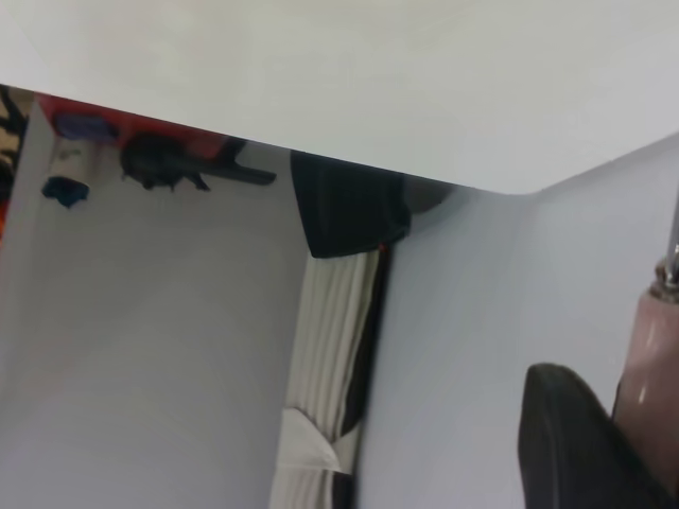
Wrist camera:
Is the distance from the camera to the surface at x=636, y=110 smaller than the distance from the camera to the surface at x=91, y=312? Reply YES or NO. YES
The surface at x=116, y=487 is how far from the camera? 1.42 meters
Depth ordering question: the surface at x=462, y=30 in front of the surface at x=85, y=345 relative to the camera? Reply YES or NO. YES
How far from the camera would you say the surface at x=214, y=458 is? 1.46 meters
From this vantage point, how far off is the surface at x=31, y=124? 1.49 meters
